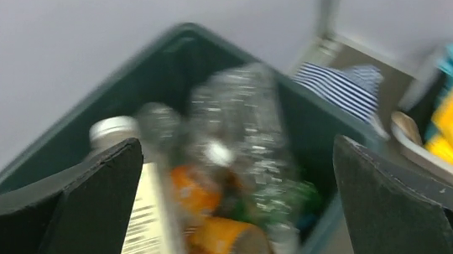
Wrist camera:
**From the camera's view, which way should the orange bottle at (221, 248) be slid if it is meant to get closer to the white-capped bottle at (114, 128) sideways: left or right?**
Left.

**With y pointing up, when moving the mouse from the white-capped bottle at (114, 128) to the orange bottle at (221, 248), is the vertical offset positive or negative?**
Negative.

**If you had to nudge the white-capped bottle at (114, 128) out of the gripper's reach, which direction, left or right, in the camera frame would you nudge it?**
Left.

